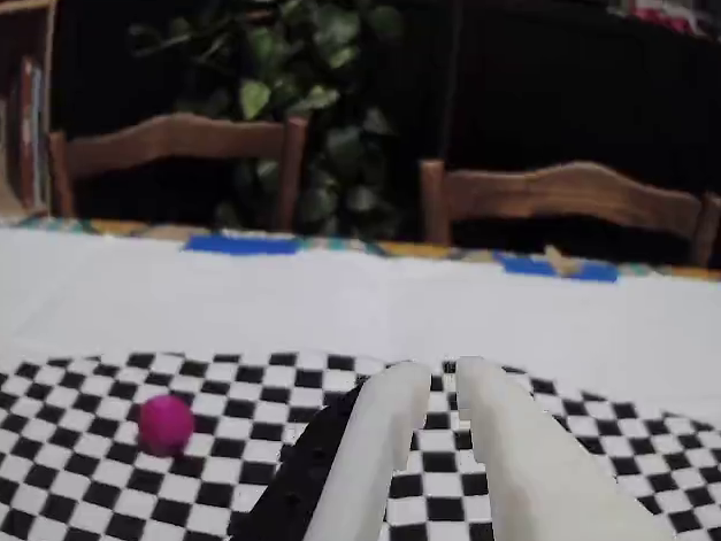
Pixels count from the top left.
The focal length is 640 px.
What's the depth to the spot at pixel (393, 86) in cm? Approximately 103.1 cm
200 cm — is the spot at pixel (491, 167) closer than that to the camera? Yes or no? Yes
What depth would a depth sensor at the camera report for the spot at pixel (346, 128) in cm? Approximately 101.4 cm
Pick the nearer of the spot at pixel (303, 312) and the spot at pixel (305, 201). The spot at pixel (303, 312)
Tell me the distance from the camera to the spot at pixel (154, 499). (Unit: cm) Approximately 28.8 cm
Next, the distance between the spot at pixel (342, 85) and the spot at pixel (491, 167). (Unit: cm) Approximately 30.7 cm
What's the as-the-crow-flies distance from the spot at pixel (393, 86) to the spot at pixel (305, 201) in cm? Approximately 24.5 cm
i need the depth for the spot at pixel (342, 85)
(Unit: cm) Approximately 98.7 cm
